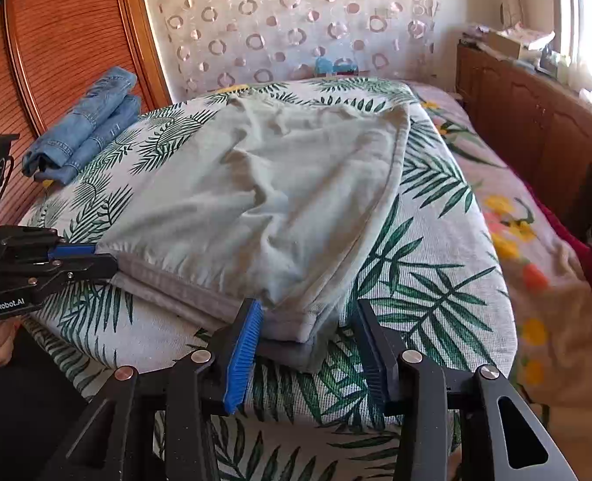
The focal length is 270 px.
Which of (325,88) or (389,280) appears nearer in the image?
(389,280)

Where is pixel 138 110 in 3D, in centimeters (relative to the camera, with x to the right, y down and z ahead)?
(-32.9, -26.9, 45.7)

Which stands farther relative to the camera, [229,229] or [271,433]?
[229,229]

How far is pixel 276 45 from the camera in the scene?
1.66 m

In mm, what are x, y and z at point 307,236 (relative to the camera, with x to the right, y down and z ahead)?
(7, -3, 161)

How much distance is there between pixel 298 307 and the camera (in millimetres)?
125

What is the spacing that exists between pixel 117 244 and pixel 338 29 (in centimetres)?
207.1

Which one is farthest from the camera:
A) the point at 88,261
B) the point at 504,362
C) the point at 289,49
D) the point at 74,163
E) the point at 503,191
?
the point at 289,49

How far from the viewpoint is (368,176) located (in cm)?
19.2

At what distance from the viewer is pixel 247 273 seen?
0.479 ft

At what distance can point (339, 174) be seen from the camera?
0.20 m

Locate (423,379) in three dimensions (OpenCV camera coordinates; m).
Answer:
(0.035, 0.038, 0.063)

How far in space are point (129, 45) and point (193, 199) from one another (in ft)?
4.54

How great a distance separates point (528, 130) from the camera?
90.8cm

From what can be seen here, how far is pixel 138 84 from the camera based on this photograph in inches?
41.75

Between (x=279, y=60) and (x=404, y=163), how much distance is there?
2.03 metres

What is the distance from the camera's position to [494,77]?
1078mm

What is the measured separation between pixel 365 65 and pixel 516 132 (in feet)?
3.83

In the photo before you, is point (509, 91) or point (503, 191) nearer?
point (503, 191)

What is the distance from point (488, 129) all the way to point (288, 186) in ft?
5.65

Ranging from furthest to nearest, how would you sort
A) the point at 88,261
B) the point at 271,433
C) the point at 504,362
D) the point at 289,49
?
the point at 289,49, the point at 88,261, the point at 271,433, the point at 504,362

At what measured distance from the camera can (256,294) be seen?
13.7cm

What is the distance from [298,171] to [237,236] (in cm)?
7.8
